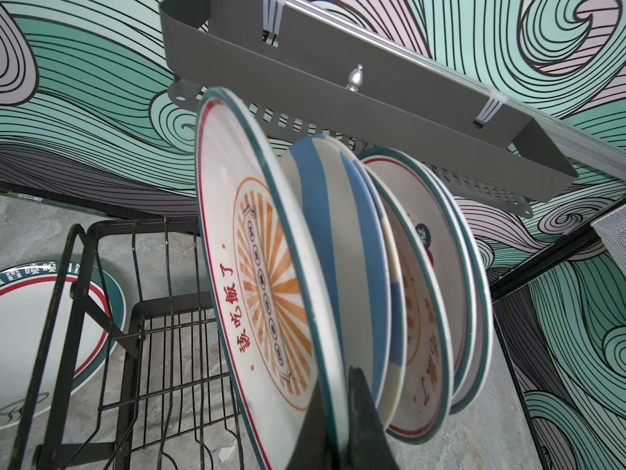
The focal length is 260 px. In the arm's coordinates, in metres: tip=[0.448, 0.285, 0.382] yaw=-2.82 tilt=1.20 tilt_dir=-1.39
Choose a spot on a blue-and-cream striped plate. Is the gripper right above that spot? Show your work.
Blue-and-cream striped plate: at (360, 252)
Where the gripper would land: (293, 415)
Offset right in the picture ≈ 0.005 m
Offset up in the picture ≈ 0.047 m
Picture right, in the arm's axes = (cos(yaw), sin(yaw)) = (cos(-2.82), sin(-2.82)) = (-0.949, -0.316)
Picture up, in the arm's axes = (-sin(yaw), cos(yaw)) = (0.316, -0.949)
Move = offset right × picture right + offset up × picture up = 0.005 × (-0.949, -0.316) + 0.047 × (0.316, -0.949) = (0.010, -0.046) m
Target = tip + move = (0.448, 0.285) + (0.010, -0.046) = (0.458, 0.239) m
Distance to move = √(0.010² + (-0.046)²) = 0.047 m
Lined up (within 0.02 m)? 0.047 ≥ 0.02, so no
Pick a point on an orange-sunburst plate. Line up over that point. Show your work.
Orange-sunburst plate: at (263, 285)
Where the gripper would land: (293, 415)
Offset right in the picture ≈ -0.030 m
Offset up in the picture ≈ 0.055 m
Picture right, in the arm's axes = (cos(yaw), sin(yaw)) = (cos(-2.82), sin(-2.82)) = (-0.949, -0.316)
Picture up, in the arm's axes = (-sin(yaw), cos(yaw)) = (0.316, -0.949)
Move = offset right × picture right + offset up × picture up = -0.030 × (-0.949, -0.316) + 0.055 × (0.316, -0.949) = (0.046, -0.043) m
Target = tip + move = (0.448, 0.285) + (0.046, -0.043) = (0.494, 0.242) m
Distance to move = √(0.046² + (-0.043)²) = 0.063 m
Lined up to begin with (within 0.02 m)? 0.063 ≥ 0.02, so no
